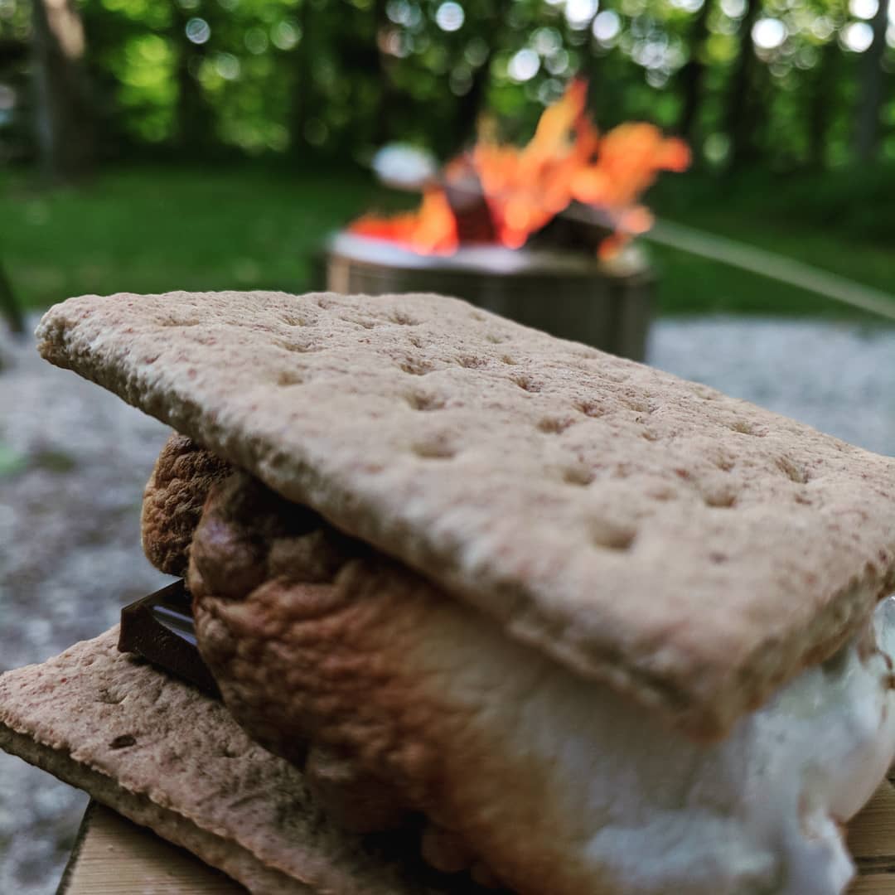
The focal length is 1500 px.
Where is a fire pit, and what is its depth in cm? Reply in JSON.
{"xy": [527, 228], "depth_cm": 218.6}
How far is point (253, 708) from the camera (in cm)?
112.6
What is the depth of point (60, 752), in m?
1.189
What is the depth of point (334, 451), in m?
1.076
